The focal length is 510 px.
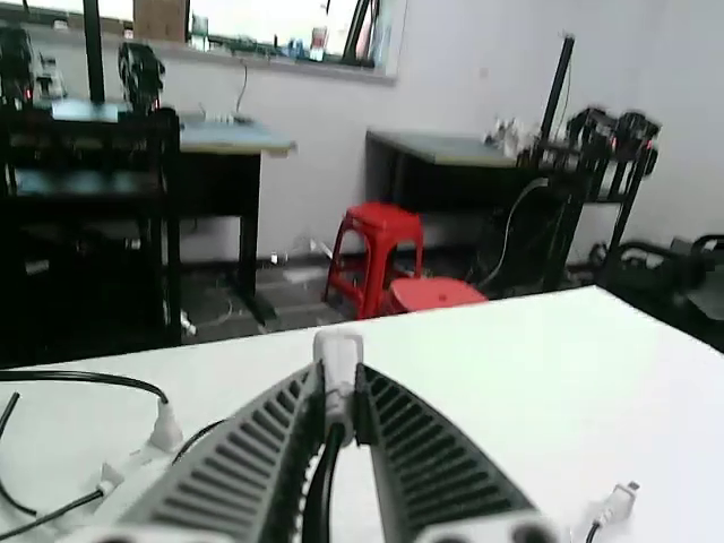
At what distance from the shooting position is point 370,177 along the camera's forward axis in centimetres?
221.1

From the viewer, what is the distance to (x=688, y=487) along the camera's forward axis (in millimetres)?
389

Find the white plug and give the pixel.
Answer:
(337,354)

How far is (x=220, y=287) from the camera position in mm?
1821

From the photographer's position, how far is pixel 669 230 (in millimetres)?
2228

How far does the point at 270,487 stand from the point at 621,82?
274.7 centimetres

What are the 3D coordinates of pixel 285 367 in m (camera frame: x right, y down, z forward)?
(-0.058, 0.086, 0.443)

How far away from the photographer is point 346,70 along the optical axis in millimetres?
1971

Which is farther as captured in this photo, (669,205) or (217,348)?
(669,205)

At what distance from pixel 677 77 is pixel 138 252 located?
7.354ft

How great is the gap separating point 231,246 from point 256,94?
1.877ft

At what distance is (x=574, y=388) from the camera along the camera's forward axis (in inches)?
18.92

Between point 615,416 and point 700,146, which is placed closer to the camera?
point 615,416

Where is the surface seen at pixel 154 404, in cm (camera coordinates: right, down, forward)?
(-14.6, 10.1, 38.0)

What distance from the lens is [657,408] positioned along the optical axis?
0.471 m

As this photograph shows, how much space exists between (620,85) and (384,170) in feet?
3.882

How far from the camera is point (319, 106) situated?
6.527 ft
